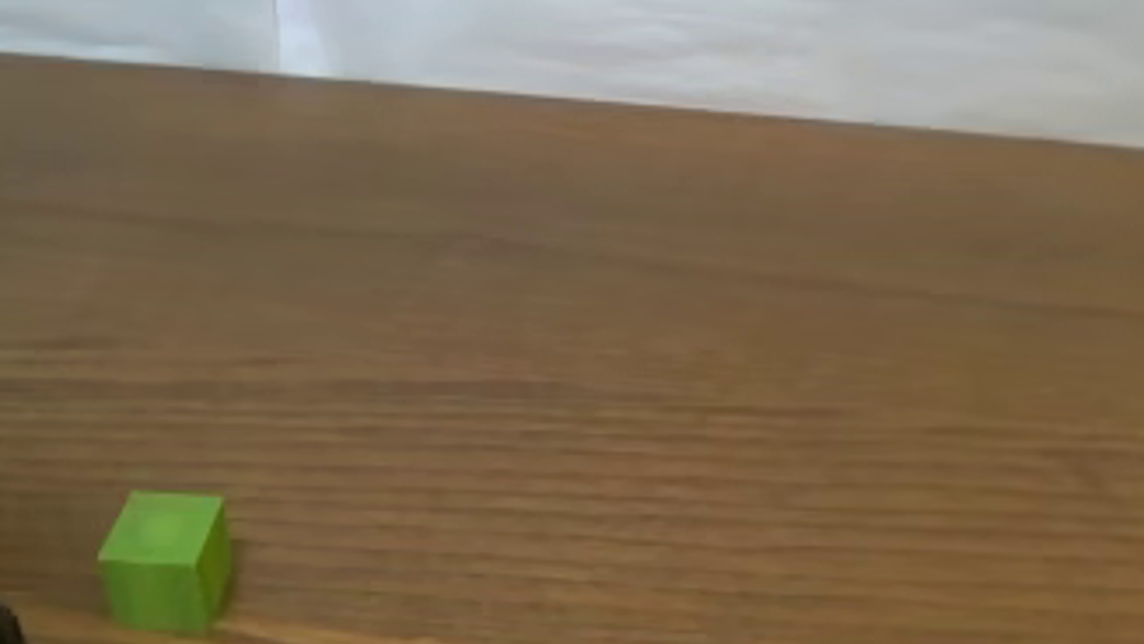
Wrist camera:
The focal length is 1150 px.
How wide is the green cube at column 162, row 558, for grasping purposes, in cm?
3.3 cm.

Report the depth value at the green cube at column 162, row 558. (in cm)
30.5 cm.

